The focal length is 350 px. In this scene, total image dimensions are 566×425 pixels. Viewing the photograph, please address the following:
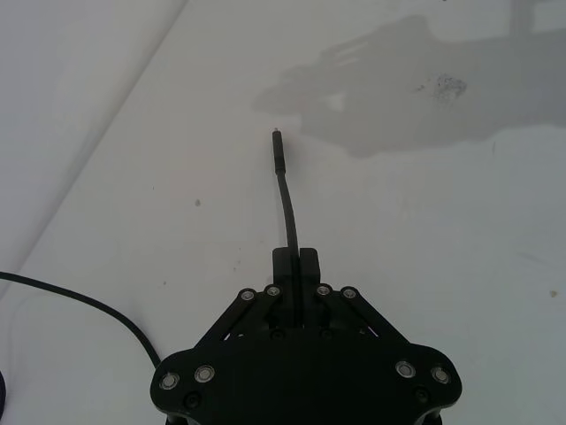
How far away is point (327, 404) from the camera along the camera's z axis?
0.093 metres

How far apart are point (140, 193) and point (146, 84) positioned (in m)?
0.122

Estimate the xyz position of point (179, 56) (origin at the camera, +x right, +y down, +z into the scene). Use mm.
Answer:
(-100, -152, 334)

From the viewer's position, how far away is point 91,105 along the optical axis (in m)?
0.355

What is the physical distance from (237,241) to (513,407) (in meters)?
0.164

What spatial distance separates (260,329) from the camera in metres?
0.132

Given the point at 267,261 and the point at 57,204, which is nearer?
the point at 267,261

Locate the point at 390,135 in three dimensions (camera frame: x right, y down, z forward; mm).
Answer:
(60, -43, 194)

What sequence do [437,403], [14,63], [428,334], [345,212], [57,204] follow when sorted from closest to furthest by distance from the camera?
1. [437,403]
2. [428,334]
3. [345,212]
4. [14,63]
5. [57,204]

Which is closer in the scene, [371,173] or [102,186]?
[371,173]

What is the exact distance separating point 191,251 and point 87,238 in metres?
0.117

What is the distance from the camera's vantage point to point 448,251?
0.161 m

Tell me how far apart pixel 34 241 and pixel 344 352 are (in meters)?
0.366

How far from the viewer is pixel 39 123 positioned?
1.064 ft

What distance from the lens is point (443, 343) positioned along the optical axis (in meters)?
0.150

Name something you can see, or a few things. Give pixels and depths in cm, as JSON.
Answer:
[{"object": "white table", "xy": [460, 266], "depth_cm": 15.7}]

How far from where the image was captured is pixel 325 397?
0.095 m

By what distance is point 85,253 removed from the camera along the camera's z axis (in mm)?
291
